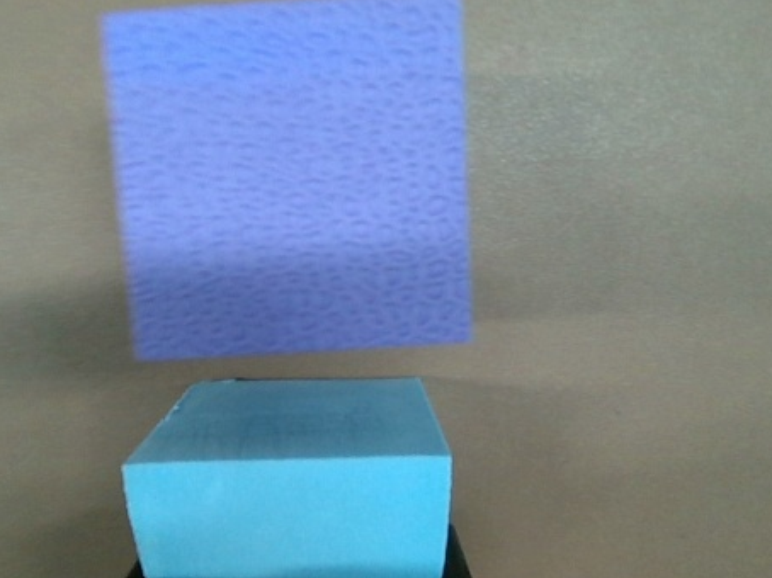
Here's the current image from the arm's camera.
<question>Does the purple block at (291, 172) fit in 0.09 m of space side to side? Answer yes or no.</question>
<answer>yes</answer>
<question>From this vantage point, how far off is the blue block at (291, 504) (meters)? Digits only.</question>
<answer>0.121</answer>
